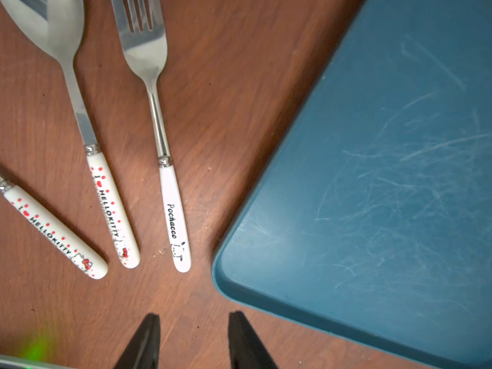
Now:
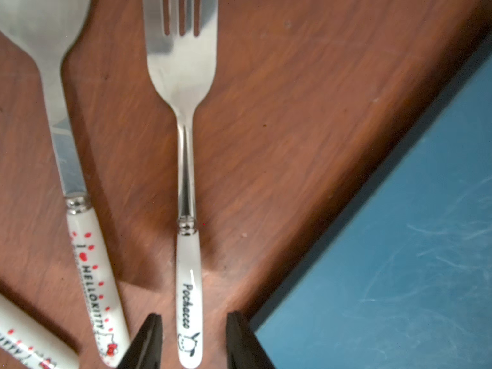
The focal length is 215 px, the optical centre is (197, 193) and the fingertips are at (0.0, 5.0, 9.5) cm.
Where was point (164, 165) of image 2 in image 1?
[144, 120]
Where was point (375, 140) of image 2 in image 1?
[300, 83]
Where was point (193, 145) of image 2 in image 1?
[160, 105]
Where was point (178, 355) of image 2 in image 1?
[173, 261]
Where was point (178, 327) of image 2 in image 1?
[169, 238]
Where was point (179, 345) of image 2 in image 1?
[172, 253]
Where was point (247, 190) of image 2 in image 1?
[206, 133]
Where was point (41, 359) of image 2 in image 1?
[82, 259]
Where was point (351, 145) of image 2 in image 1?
[281, 89]
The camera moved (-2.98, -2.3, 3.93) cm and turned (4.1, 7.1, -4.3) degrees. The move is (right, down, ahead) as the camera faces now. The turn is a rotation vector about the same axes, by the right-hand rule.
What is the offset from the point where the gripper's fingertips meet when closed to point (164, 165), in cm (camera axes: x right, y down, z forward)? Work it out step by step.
Match in image 1: (144, 120)
Lens distortion: small
With the camera's turn undone = (144, 120) rotated by (-4.1, -7.1, 4.3) degrees = (122, 130)
Disparity in x = 122 - 164 = -42 px
Pixels from centre = 122 - 197 = -75 px
Depth = (focal length × move right - pixels from centre × move ahead) / disparity = (215 × (-2.98) - (-75) × 3.93) / (-42) = (-640.7 - (-294.75)) / (-42) = -345.95 / (-42) = 8.2 cm
Right of the camera = (x - centre x) × depth / focal length = (164 - 197) × 8.2 / 215 = -1.3 cm
Down from the camera = (y - centre y) × depth / focal length = (165 - 193) × 8.2 / 215 = -1.1 cm
Offset = (right, down, depth) - fingertips = (-1.3, -1.1, 8.2) - (0.0, 5.0, 9.5) = (-1.3, -6.1, -1.3) cm
Between the fingers? no
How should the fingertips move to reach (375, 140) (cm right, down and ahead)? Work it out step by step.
Match in image 1: (300, 83)
Lens distortion: small
With the camera's turn undone = (300, 83) rotated by (-4.1, -7.1, 4.3) degrees = (273, 113)
Disparity in x = 273 - 375 = -102 px
Pixels from centre = 273 - 197 = 76 px
Depth = (focal length × move right - pixels from centre × move ahead) / disparity = (215 × (-2.98) - 76 × 3.93) / (-102) = (-640.7 - 298.68) / (-102) = -939.38 / (-102) = 9.2 cm
Right of the camera = (x - centre x) × depth / focal length = (375 - 197) × 9.2 / 215 = 7.6 cm
Down from the camera = (y - centre y) × depth / focal length = (140 - 193) × 9.2 / 215 = -2.3 cm
Offset = (right, down, depth) - fingertips = (7.6, -2.3, 9.2) - (0.0, 5.0, 9.5) = (7.6, -7.3, -0.3) cm
Between the fingers? no
